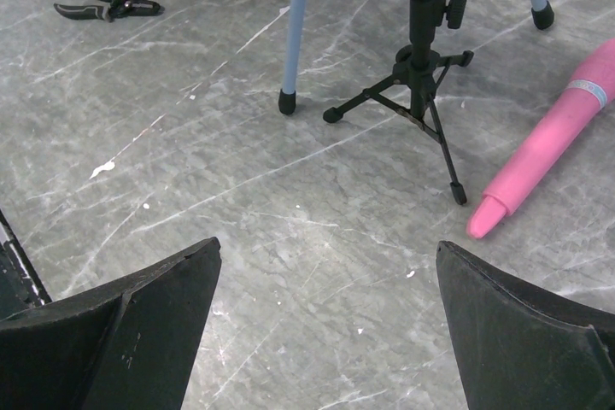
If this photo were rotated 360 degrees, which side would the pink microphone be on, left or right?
right

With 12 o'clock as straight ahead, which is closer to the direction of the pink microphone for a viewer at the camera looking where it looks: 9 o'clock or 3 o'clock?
3 o'clock

